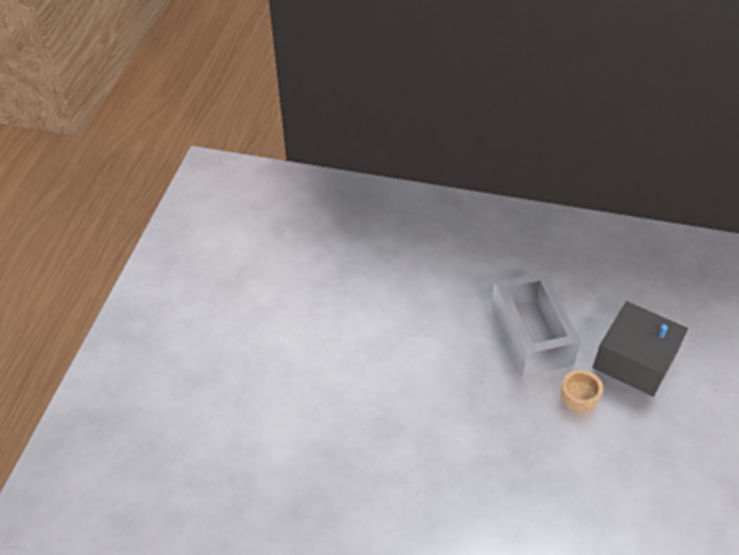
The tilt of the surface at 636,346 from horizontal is 0°.
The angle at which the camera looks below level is 48°.
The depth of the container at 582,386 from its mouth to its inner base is 0.5in.
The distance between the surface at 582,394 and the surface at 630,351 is 2.2in.
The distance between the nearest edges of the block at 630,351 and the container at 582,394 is 0.7in.
